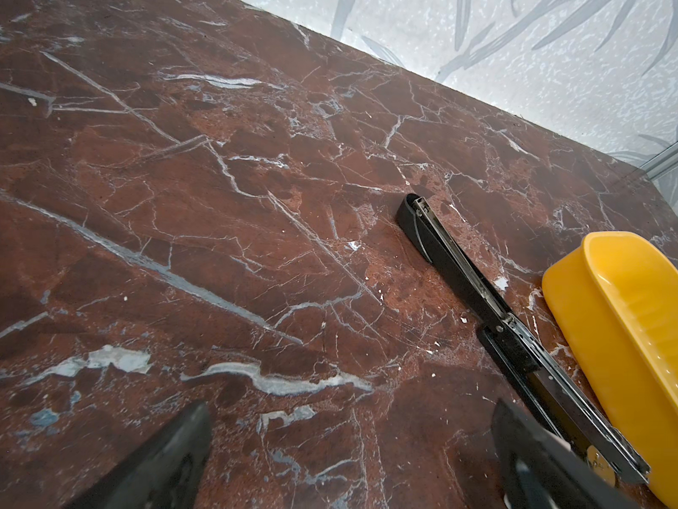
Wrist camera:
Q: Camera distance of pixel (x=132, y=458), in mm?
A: The depth is 72 mm.
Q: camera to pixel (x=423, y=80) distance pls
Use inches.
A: It's 19.1 in away.
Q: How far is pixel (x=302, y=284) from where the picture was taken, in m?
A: It's 0.234 m away.
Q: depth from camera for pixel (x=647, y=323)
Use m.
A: Pixel (x=647, y=323) sits about 0.334 m away.
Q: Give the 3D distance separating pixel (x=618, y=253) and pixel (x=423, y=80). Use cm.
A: Best guess: 37.4 cm.
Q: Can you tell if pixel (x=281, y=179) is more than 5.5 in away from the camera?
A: Yes
